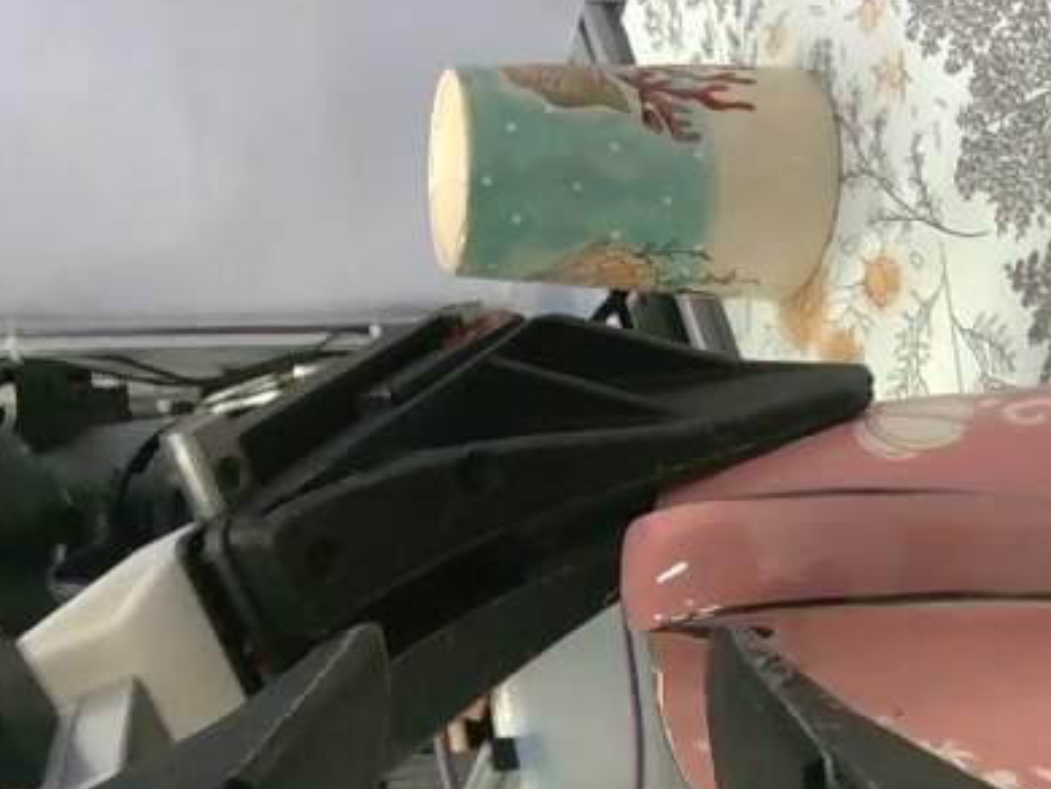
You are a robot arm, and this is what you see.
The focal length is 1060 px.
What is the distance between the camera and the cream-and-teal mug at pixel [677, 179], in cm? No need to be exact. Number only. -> 37
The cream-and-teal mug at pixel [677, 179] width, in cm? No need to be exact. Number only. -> 8
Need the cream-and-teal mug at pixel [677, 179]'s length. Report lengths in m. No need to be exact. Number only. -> 0.15
